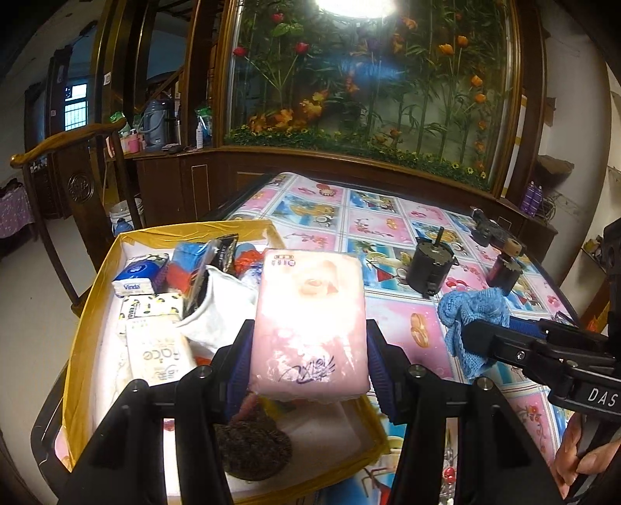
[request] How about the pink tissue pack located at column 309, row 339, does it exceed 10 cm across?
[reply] No.
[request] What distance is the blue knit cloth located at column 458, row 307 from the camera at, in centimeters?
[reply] 12.3 cm.
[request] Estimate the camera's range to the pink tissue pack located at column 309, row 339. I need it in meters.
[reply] 0.102 m.
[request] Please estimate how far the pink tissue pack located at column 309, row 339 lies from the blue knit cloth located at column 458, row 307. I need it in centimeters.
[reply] 9.3 cm.
